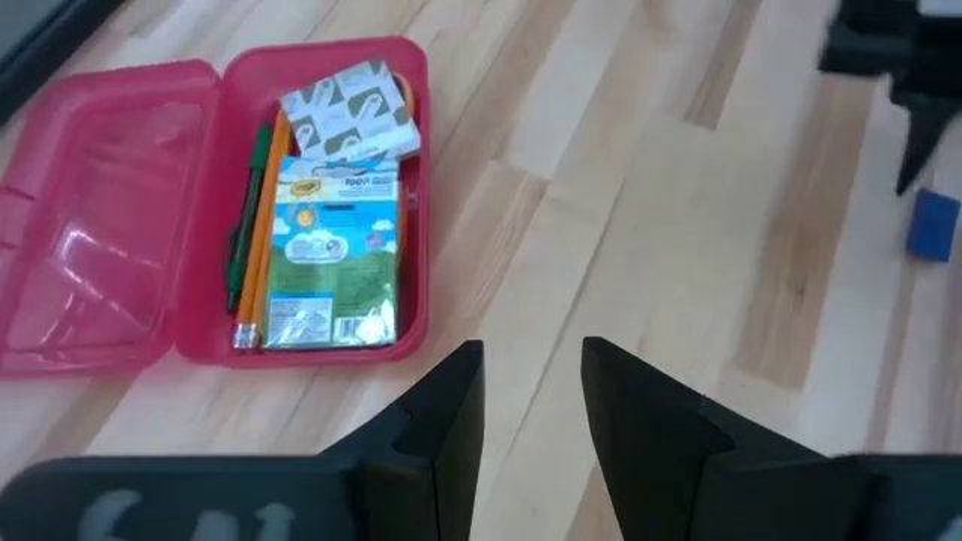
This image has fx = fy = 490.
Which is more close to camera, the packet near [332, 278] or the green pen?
The packet is nearer the lens.
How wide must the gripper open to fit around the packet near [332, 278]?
Roughly 6.9 centimeters.
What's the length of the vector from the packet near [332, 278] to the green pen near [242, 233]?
Best guess: 8.6 centimeters.
